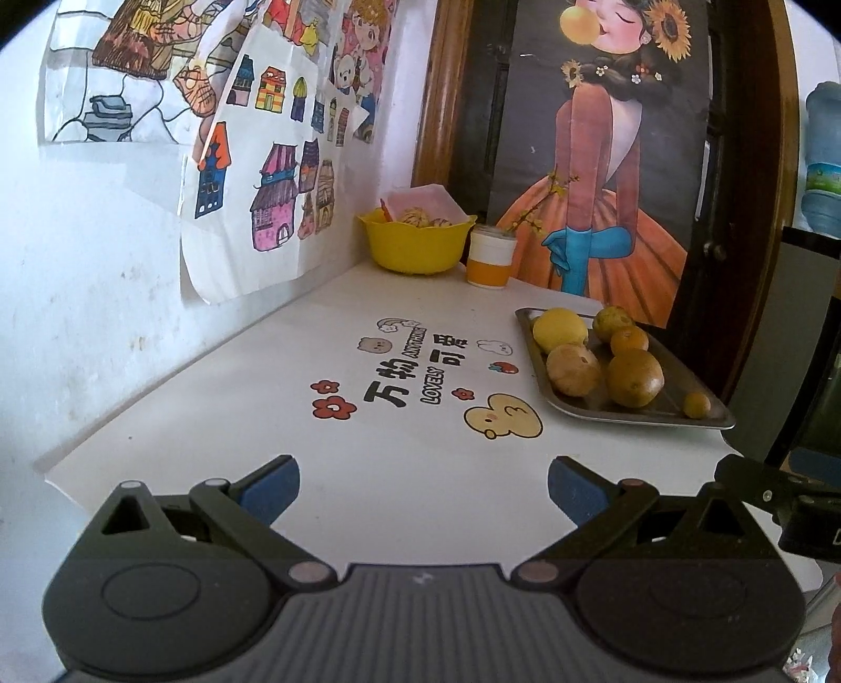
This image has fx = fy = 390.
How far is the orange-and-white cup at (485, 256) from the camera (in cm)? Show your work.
Actual size ~ 7.8 cm
Endpoints: (469, 254), (512, 260)
Apparent size = sqrt((512 - 469)**2 + (260 - 254)**2) = 43 px
Depth = focal length * actual size / apparent size = 390 * 7.8 / 43 = 70.7 cm
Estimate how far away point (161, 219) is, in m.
0.218
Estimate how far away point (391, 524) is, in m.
0.182
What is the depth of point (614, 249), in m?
0.949
